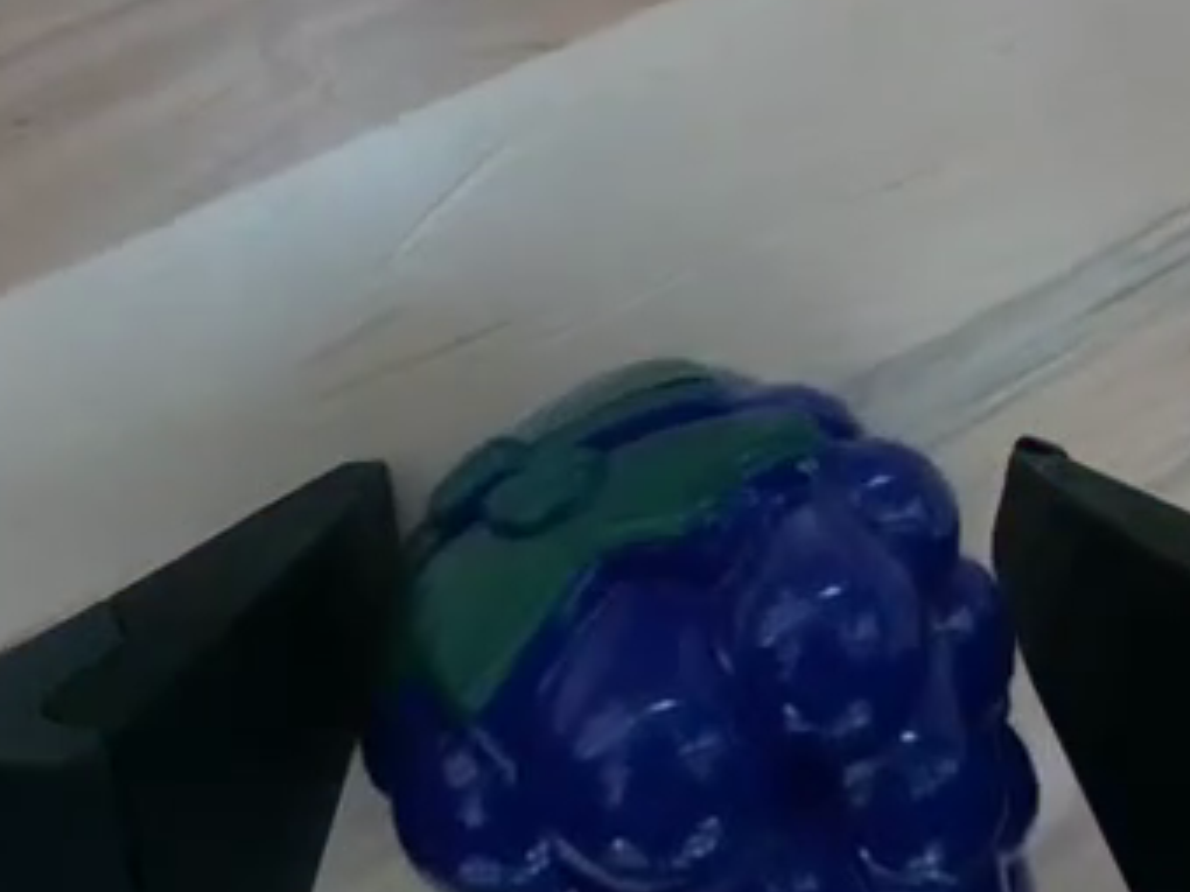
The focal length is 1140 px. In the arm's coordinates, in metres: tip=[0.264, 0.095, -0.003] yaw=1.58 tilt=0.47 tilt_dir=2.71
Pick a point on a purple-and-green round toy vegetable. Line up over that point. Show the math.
Purple-and-green round toy vegetable: pixel (694, 743)
Where the gripper would land: (682, 504)
Error right in the picture: about -0.008 m
Error up in the picture: about -0.014 m
Picture right, in the arm's axes = (cos(yaw), sin(yaw)) = (cos(1.58), sin(1.58)) = (-0.009, 1.000)
Picture up, in the arm's axes = (-sin(yaw), cos(yaw)) = (-1.000, -0.009)
Move = error right * picture right + error up * picture up = -0.008 * (-0.009, 1.000) + (-0.014) * (-1.000, -0.009) = (0.014, -0.008) m
Target = tip + move = (0.264, 0.095) + (0.014, -0.008) = (0.278, 0.087) m
Length of the move = sqrt(0.014^2 + (-0.008)^2) = 0.016 m
Already lined up (within 0.02 m)? 0.016 < 0.02, so yes
